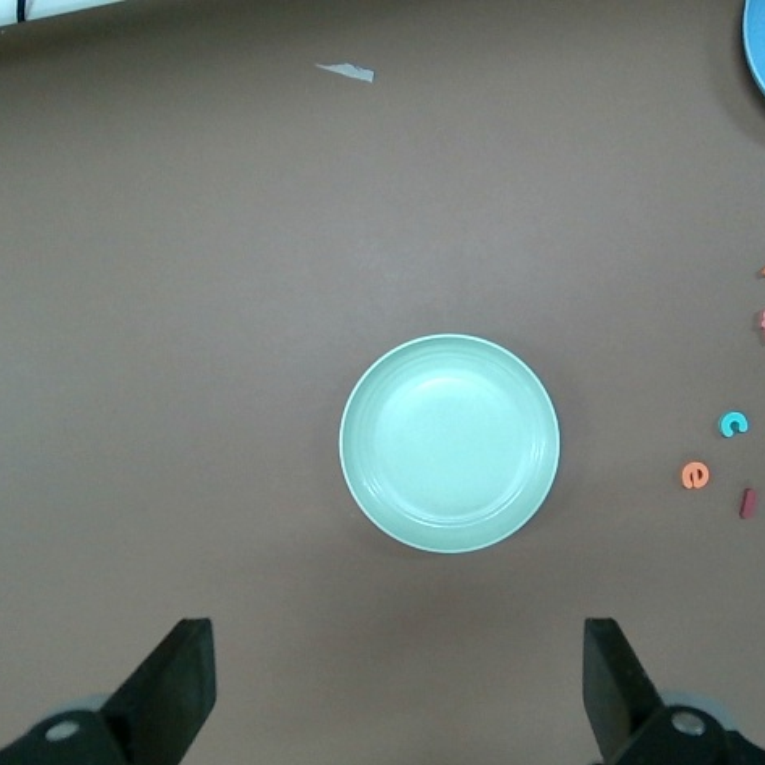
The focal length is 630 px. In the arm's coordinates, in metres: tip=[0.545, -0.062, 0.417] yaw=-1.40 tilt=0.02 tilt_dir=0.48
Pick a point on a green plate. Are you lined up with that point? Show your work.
Green plate: at (452, 437)
Going straight down, the gripper lands at: (432, 431)
Gap right in the image ~ 0.018 m
Gap up in the image ~ -0.006 m
Image right, in the arm's axes = (cos(yaw), sin(yaw)) = (cos(-1.40), sin(-1.40)) = (0.170, -0.985)
Image up, in the arm's axes = (-sin(yaw), cos(yaw)) = (0.985, 0.170)
Move = gap right * image right + gap up * image up = 0.018 * (0.170, -0.985) + (-0.006) * (0.985, 0.170) = (-0.003, -0.019) m
New position = tip + move = (0.545, -0.062) + (-0.003, -0.019) = (0.542, -0.081) m
Distance to move = sqrt((-0.003)**2 + (-0.019)**2) = 0.019 m
Lined up (within 0.02 m)? 0.019 < 0.02, so yes
